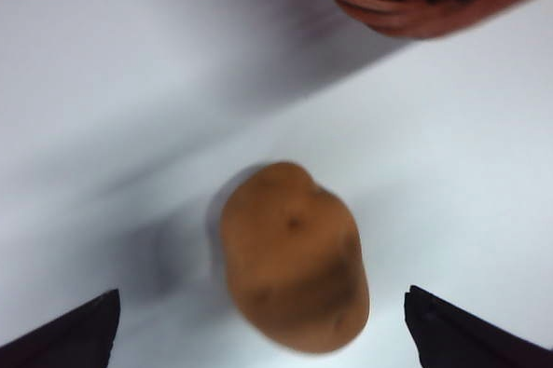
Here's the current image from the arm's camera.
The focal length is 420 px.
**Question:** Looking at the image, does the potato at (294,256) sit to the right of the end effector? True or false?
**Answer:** true

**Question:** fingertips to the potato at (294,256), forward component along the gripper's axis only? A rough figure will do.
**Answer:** 6 cm

